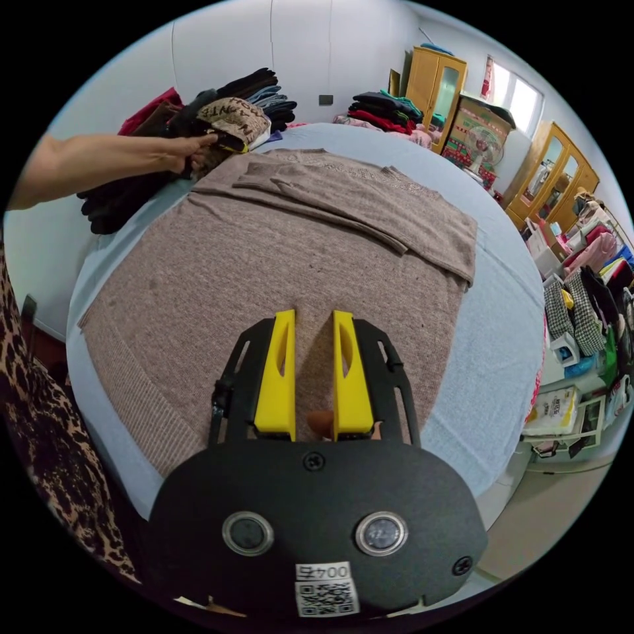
Q: How far back from the spot at pixel (183, 449) is the spot at pixel (466, 259) along the optical axis?
(1) 3.9 cm (2) 15.9 cm (3) 7.9 cm (4) 31.9 cm
A: (3) 7.9 cm
Q: Depth check: is the spot at pixel (413, 203) in front of the spot at pixel (335, 287) from the camera's point of view?
(1) No (2) Yes
A: (1) No
Q: What distance is the spot at pixel (314, 273) from the camera at?
(1) 28.0 cm (2) 17.9 cm (3) 43.6 cm
A: (2) 17.9 cm
Q: From where this photo was taken, how far away is the spot at pixel (167, 330)?
(1) 15.4 cm (2) 7.1 cm
A: (1) 15.4 cm
Q: In this picture, how far from the camera is the spot at pixel (349, 281)?
(1) 17.6 cm (2) 7.2 cm (3) 4.6 cm (4) 11.3 cm
A: (1) 17.6 cm
